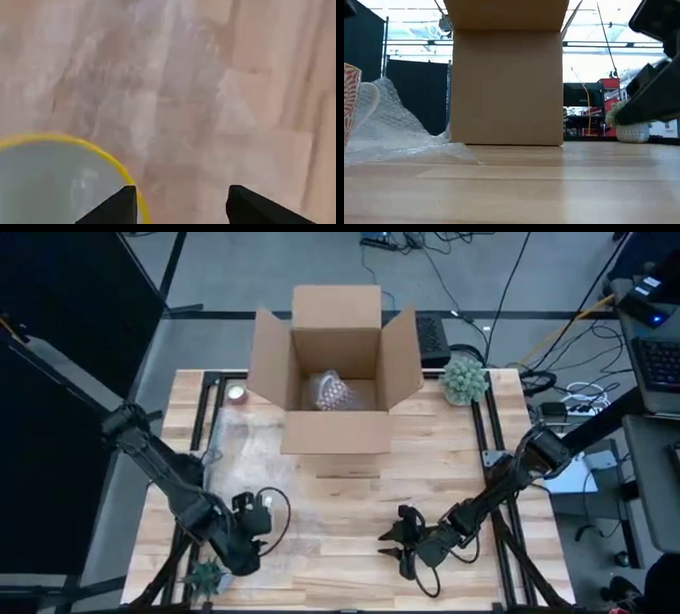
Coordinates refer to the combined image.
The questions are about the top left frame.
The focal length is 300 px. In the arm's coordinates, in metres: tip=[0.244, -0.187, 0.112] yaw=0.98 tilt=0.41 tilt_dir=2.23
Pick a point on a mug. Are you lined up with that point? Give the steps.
Mug: at (29, 207)
Where the gripper would land: (151, 176)
Offset right in the picture ≈ -0.091 m
Offset up in the picture ≈ -0.022 m
Picture right, in the arm's axes = (cos(yaw), sin(yaw)) = (cos(0.98), sin(0.98)) = (0.557, 0.830)
Picture up, in the arm's axes = (-sin(yaw), cos(yaw)) = (-0.830, 0.557)
Move = offset right × picture right + offset up × picture up = -0.091 × (0.557, 0.830) + (-0.022) × (-0.830, 0.557) = (-0.032, -0.088) m
Target = tip + move = (0.244, -0.187) + (-0.032, -0.088) = (0.212, -0.275) m
Distance to move = √((-0.032)² + (-0.088)²) = 0.094 m
Lined up (within 0.02 m)? 0.094 ≥ 0.02, so no
